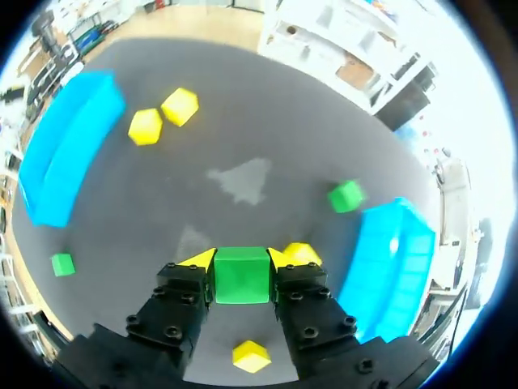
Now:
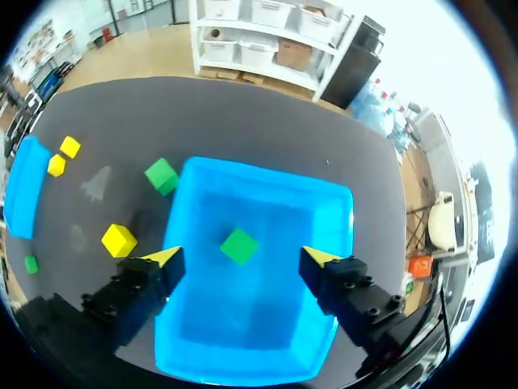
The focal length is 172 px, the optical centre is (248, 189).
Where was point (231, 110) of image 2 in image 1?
[376, 143]
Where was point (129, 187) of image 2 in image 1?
[303, 198]
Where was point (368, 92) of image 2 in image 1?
[411, 126]
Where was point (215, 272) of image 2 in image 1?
hidden
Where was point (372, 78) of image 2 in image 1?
[418, 114]
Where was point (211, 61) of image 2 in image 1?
[276, 55]
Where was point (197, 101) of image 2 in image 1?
[351, 121]
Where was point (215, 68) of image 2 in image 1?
[277, 63]
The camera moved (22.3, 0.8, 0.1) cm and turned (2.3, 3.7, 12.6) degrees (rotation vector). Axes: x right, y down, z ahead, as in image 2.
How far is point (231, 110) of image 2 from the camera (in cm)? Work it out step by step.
Same point in image 1: (376, 143)
Lens distortion: too large to triangulate
Estimated depth ≈ 25.9 cm
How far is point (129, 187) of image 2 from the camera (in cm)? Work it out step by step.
Same point in image 1: (303, 198)
Lens distortion: too large to triangulate
Estimated depth ≈ 20.1 cm
